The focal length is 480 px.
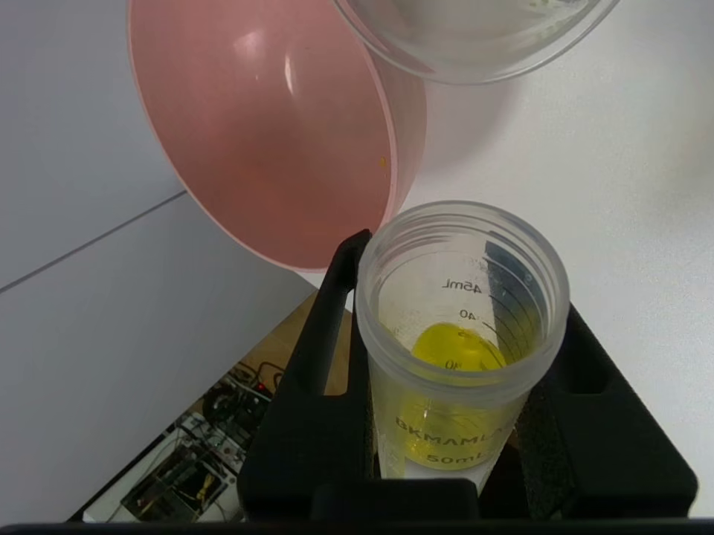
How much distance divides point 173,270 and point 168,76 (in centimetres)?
25.8

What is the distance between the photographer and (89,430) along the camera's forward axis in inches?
19.34

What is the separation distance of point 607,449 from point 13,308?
0.380 m

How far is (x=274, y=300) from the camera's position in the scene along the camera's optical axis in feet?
2.355

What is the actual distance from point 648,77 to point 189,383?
0.601 metres

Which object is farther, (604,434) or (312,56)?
(312,56)

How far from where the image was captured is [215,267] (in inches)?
20.92

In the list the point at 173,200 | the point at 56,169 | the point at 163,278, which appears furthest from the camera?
the point at 163,278

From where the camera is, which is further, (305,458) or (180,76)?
(180,76)

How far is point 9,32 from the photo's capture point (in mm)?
241

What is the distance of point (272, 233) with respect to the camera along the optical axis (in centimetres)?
25.9

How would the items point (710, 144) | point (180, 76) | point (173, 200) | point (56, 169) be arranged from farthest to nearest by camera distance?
point (173, 200) → point (56, 169) → point (180, 76) → point (710, 144)

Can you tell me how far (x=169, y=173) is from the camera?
0.390 meters

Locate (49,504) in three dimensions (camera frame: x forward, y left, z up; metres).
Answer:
(0.499, 0.304, -0.235)

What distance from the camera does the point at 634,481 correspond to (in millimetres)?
62

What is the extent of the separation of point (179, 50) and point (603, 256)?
0.755 ft

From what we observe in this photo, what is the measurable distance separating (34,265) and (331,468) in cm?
33.9

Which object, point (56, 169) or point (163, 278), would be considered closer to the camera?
point (56, 169)

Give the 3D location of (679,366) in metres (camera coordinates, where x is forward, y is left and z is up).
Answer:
(0.234, -0.167, -0.051)

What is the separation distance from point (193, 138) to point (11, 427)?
299 millimetres

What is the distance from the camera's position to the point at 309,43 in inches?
9.58

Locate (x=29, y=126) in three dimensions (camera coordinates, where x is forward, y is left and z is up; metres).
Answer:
(0.276, 0.180, 0.078)

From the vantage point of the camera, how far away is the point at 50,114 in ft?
0.924
